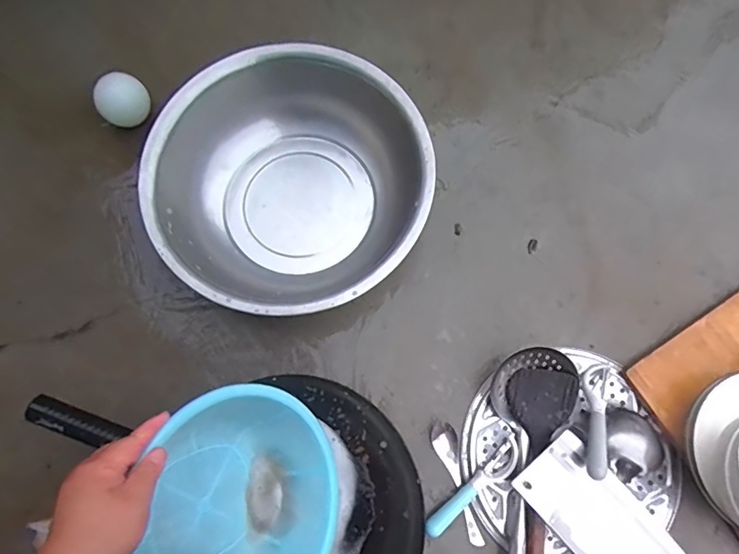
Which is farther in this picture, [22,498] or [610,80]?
[610,80]

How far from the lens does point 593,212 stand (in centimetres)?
73.1

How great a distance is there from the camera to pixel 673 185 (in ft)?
2.42

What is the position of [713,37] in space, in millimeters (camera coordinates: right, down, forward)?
(576, -402, 793)

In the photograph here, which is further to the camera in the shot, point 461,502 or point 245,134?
point 245,134

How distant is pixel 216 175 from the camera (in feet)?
2.36

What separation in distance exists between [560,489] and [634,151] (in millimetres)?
525

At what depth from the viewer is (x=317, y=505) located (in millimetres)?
606

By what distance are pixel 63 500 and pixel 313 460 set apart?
0.31 metres

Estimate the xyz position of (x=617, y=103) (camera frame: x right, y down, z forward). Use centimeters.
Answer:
(40.3, -28.3, 77.0)

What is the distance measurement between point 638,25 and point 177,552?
40.72 inches

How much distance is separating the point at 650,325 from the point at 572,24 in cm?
51.7

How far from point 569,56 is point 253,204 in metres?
0.58

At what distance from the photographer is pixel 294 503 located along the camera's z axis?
2.023 ft

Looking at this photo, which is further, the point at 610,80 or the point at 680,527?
the point at 610,80

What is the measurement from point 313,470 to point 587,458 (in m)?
0.35

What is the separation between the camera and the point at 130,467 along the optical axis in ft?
1.39

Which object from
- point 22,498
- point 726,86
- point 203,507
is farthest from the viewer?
point 726,86

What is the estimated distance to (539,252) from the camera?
0.71 m

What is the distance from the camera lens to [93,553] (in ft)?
1.21

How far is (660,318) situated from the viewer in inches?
26.70

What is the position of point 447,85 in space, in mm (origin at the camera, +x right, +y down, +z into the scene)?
(129, -316, 780)

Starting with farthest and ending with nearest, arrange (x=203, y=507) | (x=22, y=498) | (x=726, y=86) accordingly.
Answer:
(x=726, y=86) → (x=22, y=498) → (x=203, y=507)
